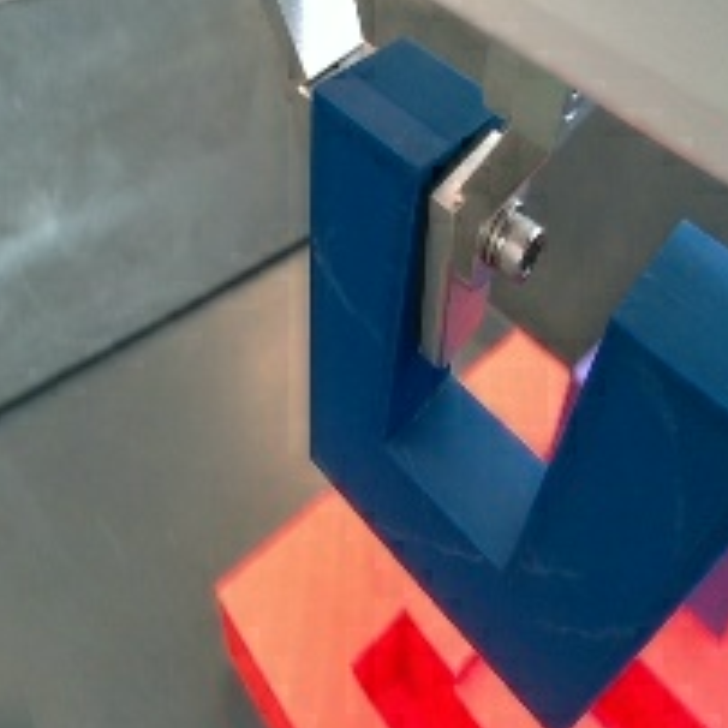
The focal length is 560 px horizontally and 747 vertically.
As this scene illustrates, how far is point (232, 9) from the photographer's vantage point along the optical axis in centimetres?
50.8

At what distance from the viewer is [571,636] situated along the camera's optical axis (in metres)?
0.132

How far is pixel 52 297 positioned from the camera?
0.409m

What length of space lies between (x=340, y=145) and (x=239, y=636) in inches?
7.42

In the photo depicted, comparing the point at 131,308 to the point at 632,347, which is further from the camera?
the point at 131,308

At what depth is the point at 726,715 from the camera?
0.234 metres

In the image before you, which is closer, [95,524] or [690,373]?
[690,373]

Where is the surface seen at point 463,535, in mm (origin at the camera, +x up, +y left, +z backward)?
(-34, -26, -145)

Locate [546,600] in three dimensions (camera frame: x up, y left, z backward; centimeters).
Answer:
(-4.3, -4.4, -13.3)

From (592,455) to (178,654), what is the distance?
0.853 ft

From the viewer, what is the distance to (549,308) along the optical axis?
1.456ft

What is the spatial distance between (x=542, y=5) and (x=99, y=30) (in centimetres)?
47.2

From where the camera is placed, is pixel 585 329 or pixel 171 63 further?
pixel 171 63

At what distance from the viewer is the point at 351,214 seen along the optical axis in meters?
0.126

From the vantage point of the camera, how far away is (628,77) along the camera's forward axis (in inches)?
2.73

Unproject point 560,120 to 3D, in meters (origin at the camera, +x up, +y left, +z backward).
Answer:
(0.031, -0.033, -0.096)

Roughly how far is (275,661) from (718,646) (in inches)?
7.96

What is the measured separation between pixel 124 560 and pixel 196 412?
0.312 ft

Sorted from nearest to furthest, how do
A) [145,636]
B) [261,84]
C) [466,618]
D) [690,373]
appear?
[690,373], [466,618], [145,636], [261,84]

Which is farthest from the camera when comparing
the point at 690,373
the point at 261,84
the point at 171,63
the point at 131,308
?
the point at 261,84

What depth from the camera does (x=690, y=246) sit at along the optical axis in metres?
0.100

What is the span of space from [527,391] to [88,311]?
0.318m

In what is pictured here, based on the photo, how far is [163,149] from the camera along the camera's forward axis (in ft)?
1.516
